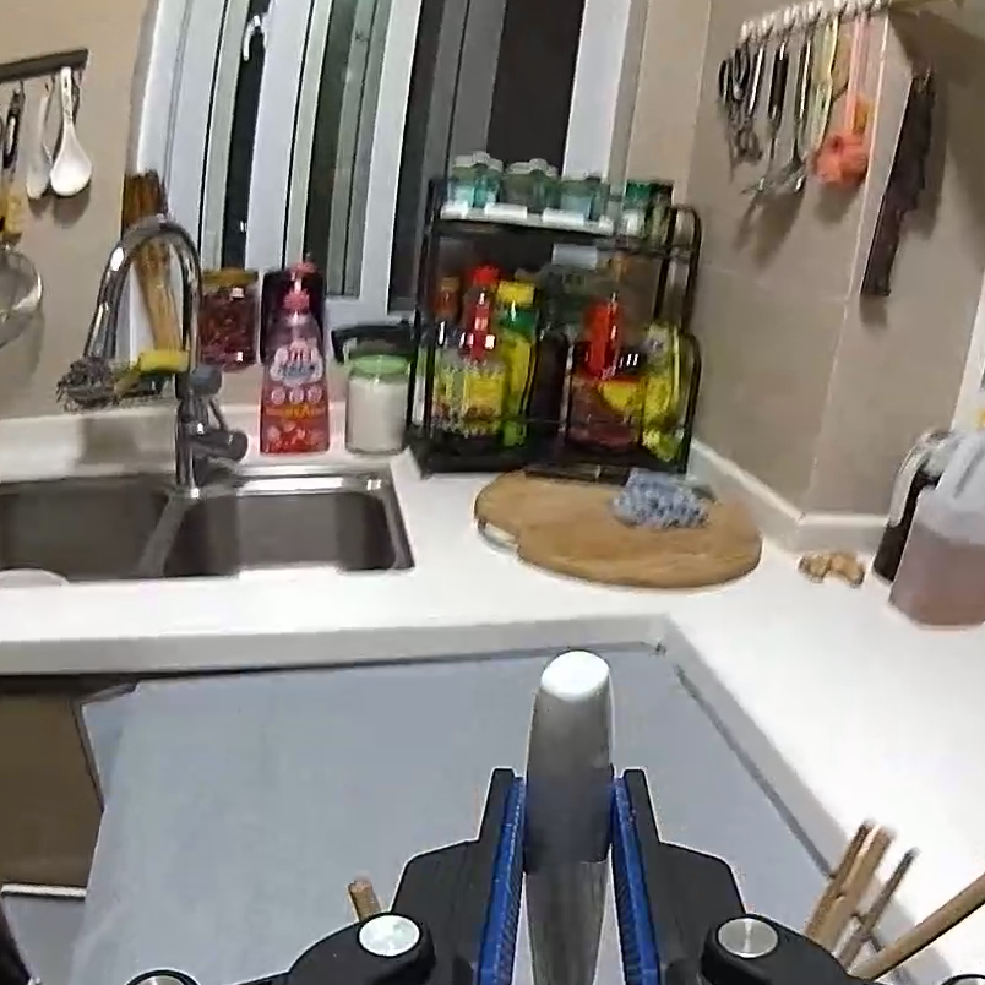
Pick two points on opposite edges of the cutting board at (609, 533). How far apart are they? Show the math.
True span ~ 33.5 cm
Edges: (475, 517), (761, 552)
Span in pixels = sqrt((761 - 475)**2 + (552 - 517)**2) = 288 px
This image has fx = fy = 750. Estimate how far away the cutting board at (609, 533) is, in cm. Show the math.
Depth = focal length * true span / span in pixels = 750 * 33.5 / 288 = 87.2 cm
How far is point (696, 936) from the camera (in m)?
0.076
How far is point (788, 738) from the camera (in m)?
0.561
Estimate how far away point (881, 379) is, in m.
0.806
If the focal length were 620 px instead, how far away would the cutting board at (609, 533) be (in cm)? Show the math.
Depth = focal length * true span / span in pixels = 620 * 33.5 / 288 = 72.1 cm
